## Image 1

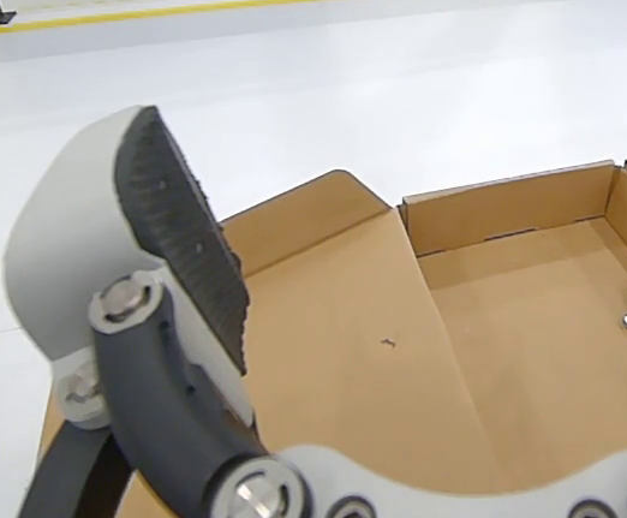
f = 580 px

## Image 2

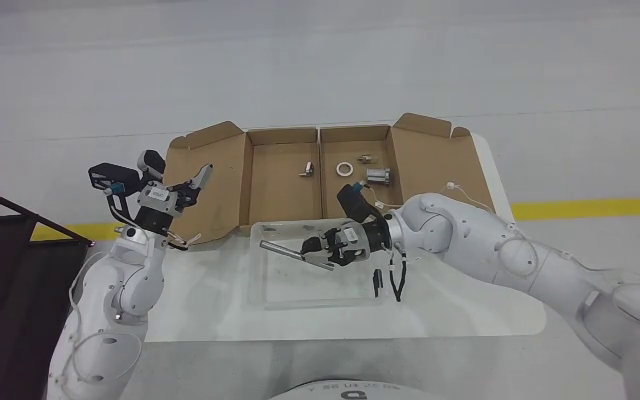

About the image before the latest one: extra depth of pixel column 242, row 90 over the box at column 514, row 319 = 1.652 m
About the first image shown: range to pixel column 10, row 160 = 1.941 m
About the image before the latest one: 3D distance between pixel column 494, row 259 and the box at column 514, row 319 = 0.064 m
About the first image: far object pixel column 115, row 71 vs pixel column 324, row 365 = Pixel column 115, row 71
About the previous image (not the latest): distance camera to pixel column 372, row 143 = 1.798 m
